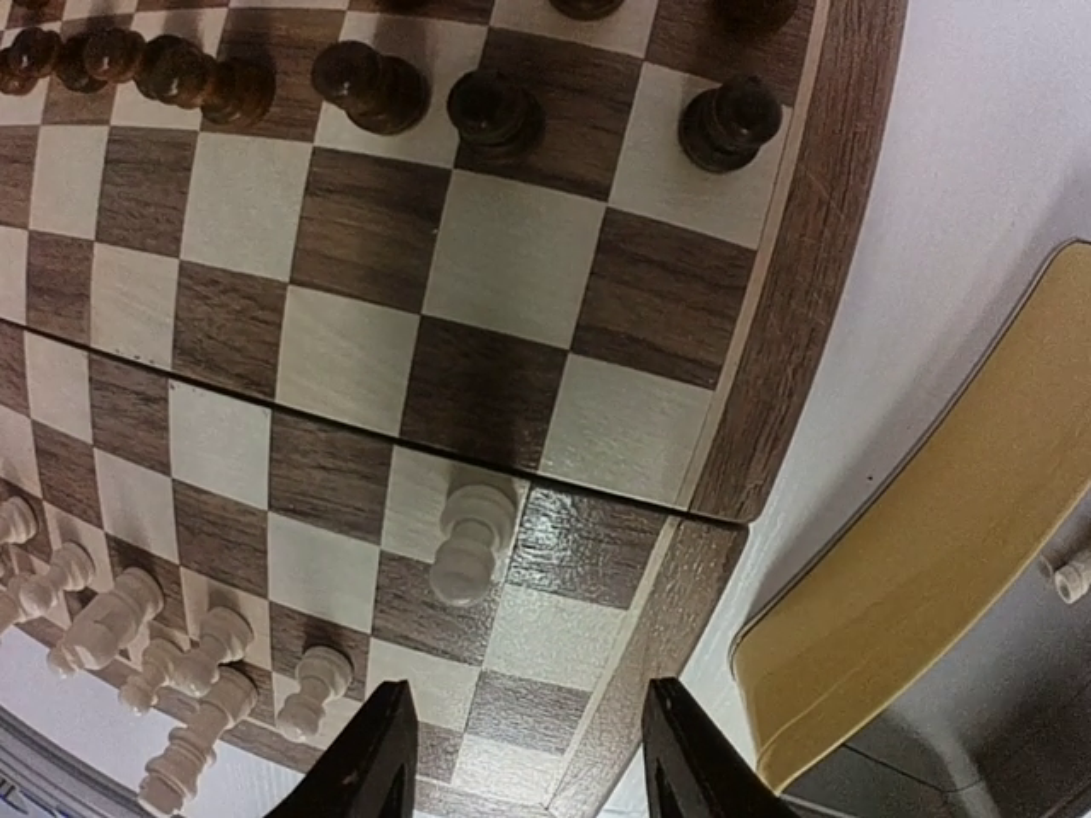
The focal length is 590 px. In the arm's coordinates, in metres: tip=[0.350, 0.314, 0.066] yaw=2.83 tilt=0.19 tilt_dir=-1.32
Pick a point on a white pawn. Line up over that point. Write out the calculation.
White pawn: pixel (324, 672)
Going straight down, the gripper lands at: (546, 578)
Gap right in the picture ≈ -0.061 m
Gap up in the picture ≈ -0.033 m
Picture right, in the arm's axes = (cos(yaw), sin(yaw)) = (cos(2.83), sin(2.83)) = (-0.952, 0.307)
Picture up, in the arm's axes = (-sin(yaw), cos(yaw)) = (-0.307, -0.952)
Move = gap right × picture right + gap up × picture up = -0.061 × (-0.952, 0.307) + (-0.033) × (-0.307, -0.952) = (0.068, 0.013) m
Goal = tip + move = (0.350, 0.314) + (0.068, 0.013) = (0.418, 0.327) m
Distance to move = √(0.068² + 0.013²) = 0.069 m
Already lined up (within 0.02 m)? 0.069 ≥ 0.02, so no
